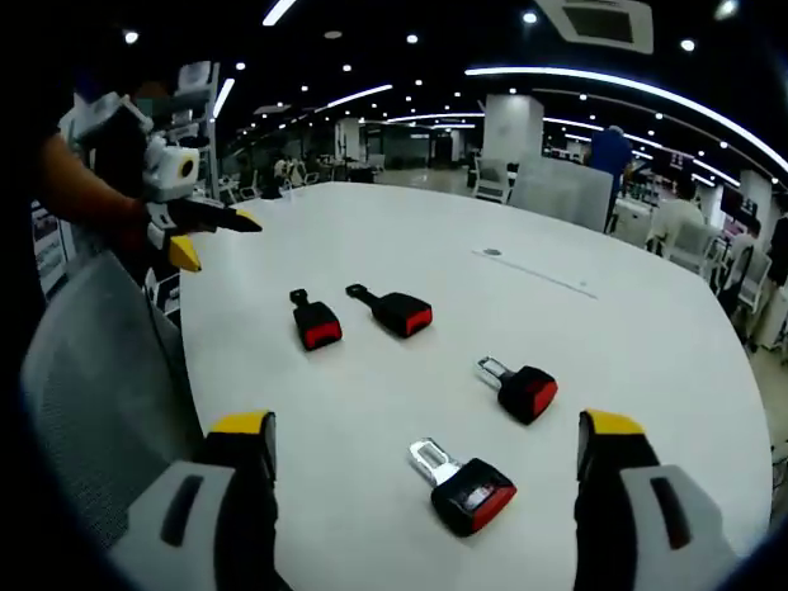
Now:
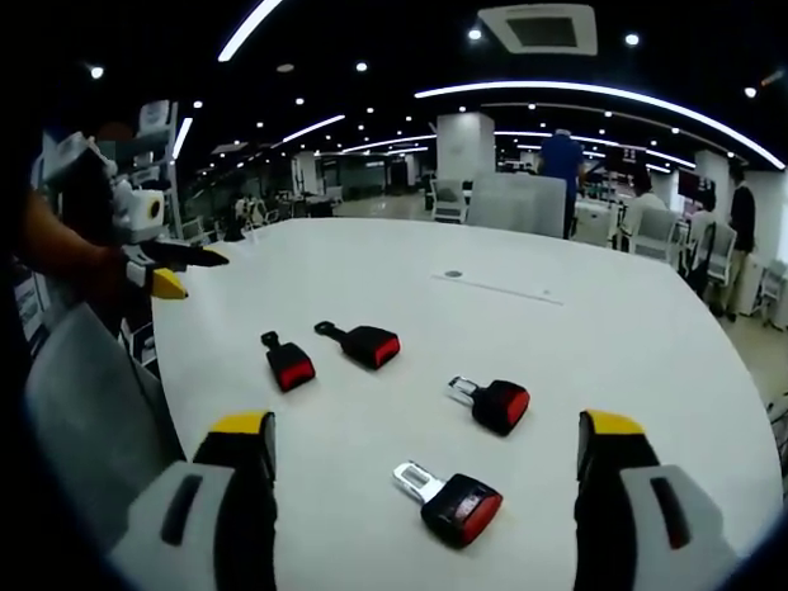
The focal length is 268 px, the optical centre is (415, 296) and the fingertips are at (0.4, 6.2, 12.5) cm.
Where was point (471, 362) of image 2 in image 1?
[502, 342]
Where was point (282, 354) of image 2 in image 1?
[309, 312]
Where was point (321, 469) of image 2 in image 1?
[336, 436]
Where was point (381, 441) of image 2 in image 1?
[402, 413]
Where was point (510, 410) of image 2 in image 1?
[537, 399]
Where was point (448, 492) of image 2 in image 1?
[463, 477]
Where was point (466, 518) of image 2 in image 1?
[477, 506]
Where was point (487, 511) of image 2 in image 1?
[499, 501]
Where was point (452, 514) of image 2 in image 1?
[464, 500]
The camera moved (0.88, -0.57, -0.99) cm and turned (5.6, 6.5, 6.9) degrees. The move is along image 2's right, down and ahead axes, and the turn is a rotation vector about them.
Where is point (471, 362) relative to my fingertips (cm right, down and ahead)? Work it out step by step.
Match in image 1: (502, 342)
Lens distortion: small
Without the rotation = (502, 342) rotated by (-5.6, -6.5, -6.9) degrees = (477, 359)
Disparity in x = 477 - 471 = 6 px, too small to triangulate
Estimated depth ≈ 33.1 cm
Right of the camera ≈ 7.2 cm
Down from the camera ≈ 8.4 cm
From the fingertips = (right, down, depth) - fingertips = (7.2, 8.4, 33.1) - (0.4, 6.2, 12.5) = (6.8, 2.2, 20.6) cm
Would closing now pinch that exact spot? no
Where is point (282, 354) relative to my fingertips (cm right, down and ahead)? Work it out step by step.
Match in image 1: (309, 312)
Lens distortion: too large to triangulate
Estimated depth ≈ 30.6 cm
Right of the camera ≈ -17.0 cm
Down from the camera ≈ 7.4 cm
From the fingertips = (right, down, depth) - fingertips = (-17.0, 7.4, 30.6) - (0.4, 6.2, 12.5) = (-17.4, 1.2, 18.1) cm
Would closing now pinch that exact spot? no
